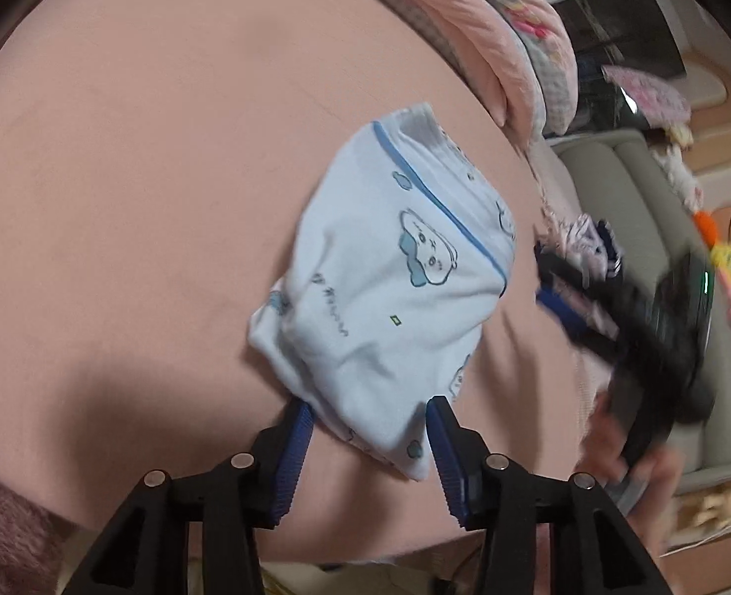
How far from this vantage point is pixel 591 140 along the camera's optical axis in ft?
3.717

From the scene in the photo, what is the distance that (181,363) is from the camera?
3.92 inches

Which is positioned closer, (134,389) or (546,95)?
(134,389)

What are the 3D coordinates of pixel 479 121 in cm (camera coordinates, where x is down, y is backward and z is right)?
(-35.4, -50.9, 22.3)

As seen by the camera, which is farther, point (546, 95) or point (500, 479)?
point (546, 95)

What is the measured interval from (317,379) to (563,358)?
52.4 centimetres

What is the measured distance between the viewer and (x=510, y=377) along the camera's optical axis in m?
0.283

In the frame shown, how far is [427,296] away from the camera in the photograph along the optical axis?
0.500 ft

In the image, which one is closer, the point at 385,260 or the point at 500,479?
the point at 500,479

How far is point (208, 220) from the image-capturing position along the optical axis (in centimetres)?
12.2

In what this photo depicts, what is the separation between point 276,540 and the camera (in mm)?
97

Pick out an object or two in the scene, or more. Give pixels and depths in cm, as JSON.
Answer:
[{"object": "folded light-blue garment", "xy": [383, 291], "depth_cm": 13.8}, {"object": "pink bed sheet", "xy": [139, 221], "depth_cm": 9.9}]

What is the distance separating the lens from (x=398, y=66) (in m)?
0.330

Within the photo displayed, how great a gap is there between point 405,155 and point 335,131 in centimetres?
5.9

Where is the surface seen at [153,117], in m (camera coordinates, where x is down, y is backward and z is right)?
(-0.095, -0.109, -0.107)

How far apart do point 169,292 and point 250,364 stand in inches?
1.77

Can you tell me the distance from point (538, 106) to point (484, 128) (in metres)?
0.269

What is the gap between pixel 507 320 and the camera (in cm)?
30.9
